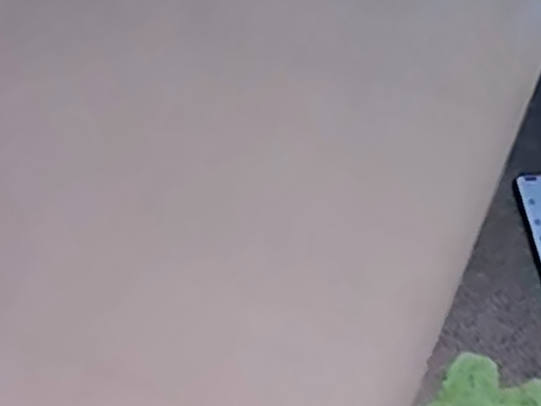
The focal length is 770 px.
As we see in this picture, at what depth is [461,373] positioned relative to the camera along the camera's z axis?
0.659m

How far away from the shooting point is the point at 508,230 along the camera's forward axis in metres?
0.779

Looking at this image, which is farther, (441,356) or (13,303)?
(13,303)

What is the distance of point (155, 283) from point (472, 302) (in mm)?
1350

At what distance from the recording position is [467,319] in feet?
2.317

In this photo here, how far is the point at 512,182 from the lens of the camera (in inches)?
31.85

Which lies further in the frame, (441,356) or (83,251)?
(83,251)

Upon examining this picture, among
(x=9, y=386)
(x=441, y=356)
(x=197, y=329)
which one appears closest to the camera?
(x=441, y=356)

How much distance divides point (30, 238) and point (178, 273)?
38.7 centimetres

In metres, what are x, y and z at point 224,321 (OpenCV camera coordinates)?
(-0.128, 0.328, 2.123)

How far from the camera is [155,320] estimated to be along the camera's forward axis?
6.548 ft

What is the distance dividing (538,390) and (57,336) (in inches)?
58.29

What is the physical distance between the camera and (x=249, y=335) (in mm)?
2154

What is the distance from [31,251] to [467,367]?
4.921 feet

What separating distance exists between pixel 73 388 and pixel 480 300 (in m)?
1.417

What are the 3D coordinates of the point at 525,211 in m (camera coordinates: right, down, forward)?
(0.258, 0.009, 0.782)

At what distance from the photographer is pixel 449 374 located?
65.8 cm

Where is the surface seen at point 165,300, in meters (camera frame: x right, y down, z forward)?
(-0.272, 0.253, 1.976)

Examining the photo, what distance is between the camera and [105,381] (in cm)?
187.0

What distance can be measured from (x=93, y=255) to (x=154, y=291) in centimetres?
17.7

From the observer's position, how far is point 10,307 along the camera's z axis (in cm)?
191.3

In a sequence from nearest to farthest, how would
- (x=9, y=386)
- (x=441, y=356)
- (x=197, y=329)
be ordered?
(x=441, y=356), (x=9, y=386), (x=197, y=329)
